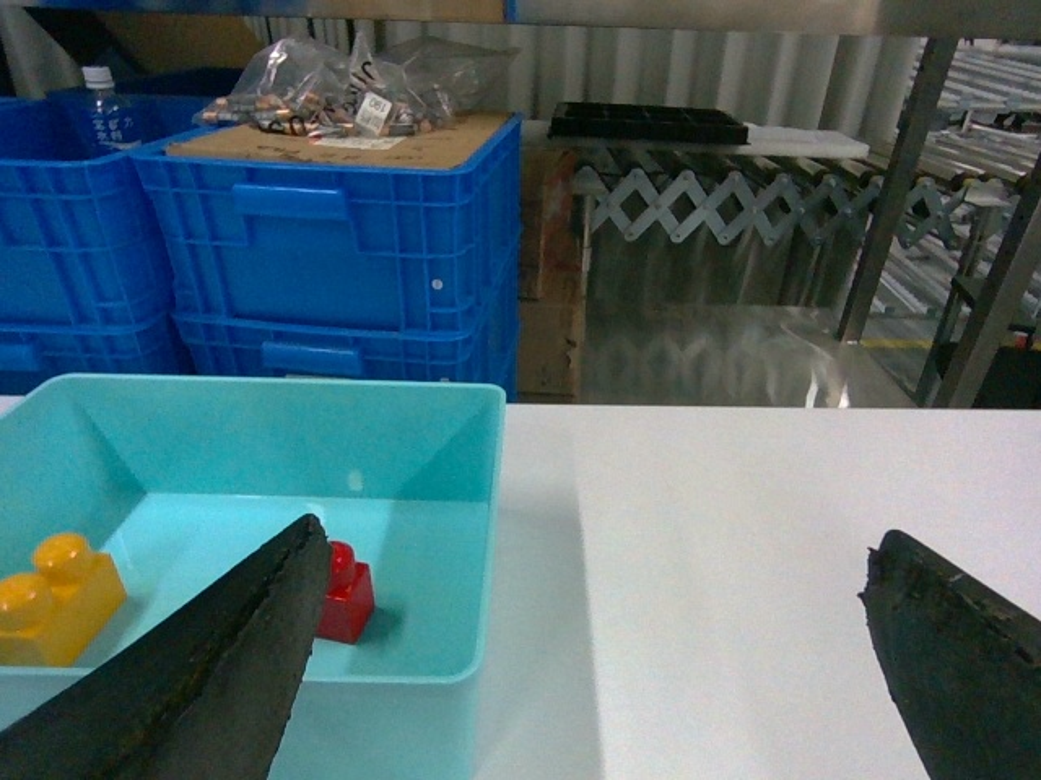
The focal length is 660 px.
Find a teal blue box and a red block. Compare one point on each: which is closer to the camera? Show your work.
Teal blue box: at (179, 472), depth ≈ 48.1 cm
Red block: at (348, 608), depth ≈ 36.4 cm
Comparison: 36.4 < 48.1
Closer: red block
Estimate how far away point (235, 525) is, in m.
0.465
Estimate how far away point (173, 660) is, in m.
0.070
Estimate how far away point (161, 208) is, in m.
0.613
